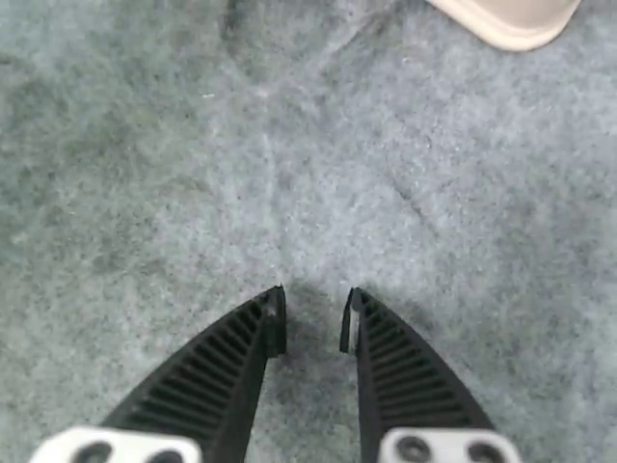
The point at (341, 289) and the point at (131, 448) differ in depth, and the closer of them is the point at (131, 448).
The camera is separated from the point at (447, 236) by 132 mm.
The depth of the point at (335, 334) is 127 mm.
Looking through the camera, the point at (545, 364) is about 131 mm away.
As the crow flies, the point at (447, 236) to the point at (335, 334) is 45 mm.
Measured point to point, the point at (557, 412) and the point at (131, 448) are 120 mm apart.
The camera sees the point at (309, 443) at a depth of 125 mm.
